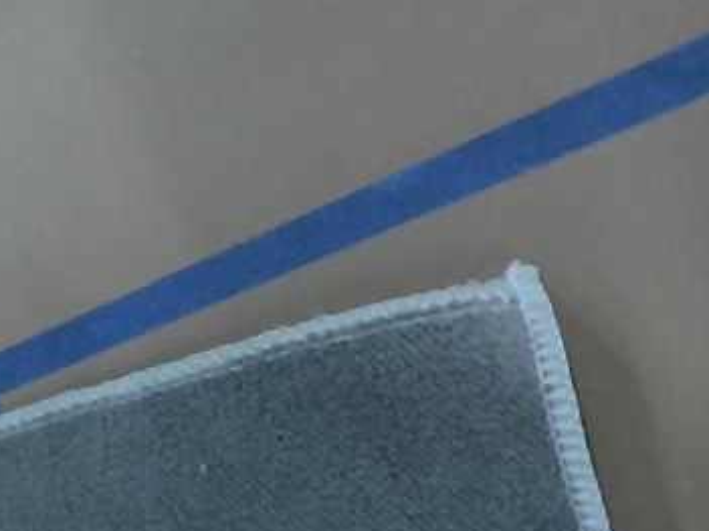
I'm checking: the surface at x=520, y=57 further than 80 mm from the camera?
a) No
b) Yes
b
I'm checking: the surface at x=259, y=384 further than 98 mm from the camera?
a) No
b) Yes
b
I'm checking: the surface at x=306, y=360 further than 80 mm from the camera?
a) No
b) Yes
b
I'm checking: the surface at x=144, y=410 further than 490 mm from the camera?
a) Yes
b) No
b
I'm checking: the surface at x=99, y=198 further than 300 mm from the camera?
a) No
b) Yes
a
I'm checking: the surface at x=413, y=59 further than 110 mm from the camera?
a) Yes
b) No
a
